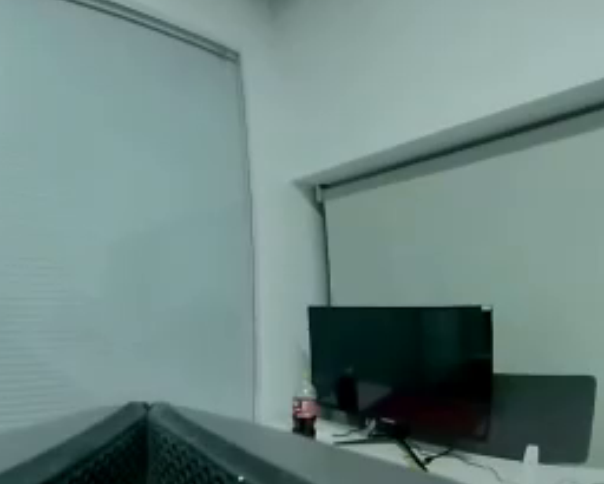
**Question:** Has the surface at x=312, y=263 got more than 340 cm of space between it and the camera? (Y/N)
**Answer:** N

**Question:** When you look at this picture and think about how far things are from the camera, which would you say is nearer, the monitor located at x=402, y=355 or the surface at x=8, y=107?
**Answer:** The surface at x=8, y=107 is in front.

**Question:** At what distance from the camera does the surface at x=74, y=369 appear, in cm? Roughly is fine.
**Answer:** 77 cm or so.

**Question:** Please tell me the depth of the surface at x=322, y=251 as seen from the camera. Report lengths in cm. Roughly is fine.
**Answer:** Somewhere near 169 cm.

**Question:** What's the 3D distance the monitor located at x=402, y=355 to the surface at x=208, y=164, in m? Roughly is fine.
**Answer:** Looks like 0.87 m.

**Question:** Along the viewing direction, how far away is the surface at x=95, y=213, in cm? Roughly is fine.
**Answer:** Maybe 86 cm.

